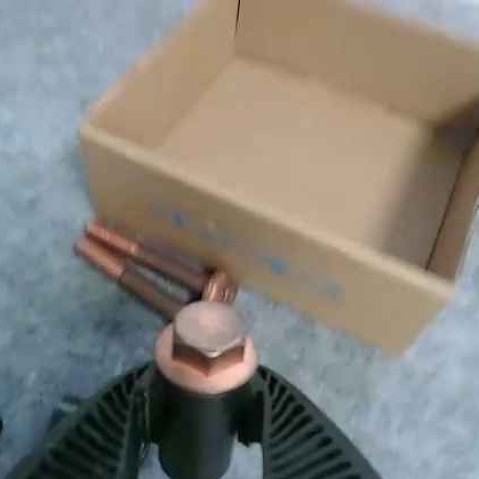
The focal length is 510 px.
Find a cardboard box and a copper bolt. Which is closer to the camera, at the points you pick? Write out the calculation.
Cardboard box: at (309, 269), depth: about 19.7 cm
Copper bolt: at (207, 340), depth: about 10.5 cm
Depths: 10.5 < 19.7
Answer: copper bolt
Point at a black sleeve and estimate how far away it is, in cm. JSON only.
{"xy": [196, 441], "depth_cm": 11.6}
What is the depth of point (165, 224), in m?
0.22
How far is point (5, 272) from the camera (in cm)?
22.5
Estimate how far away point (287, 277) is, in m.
0.21
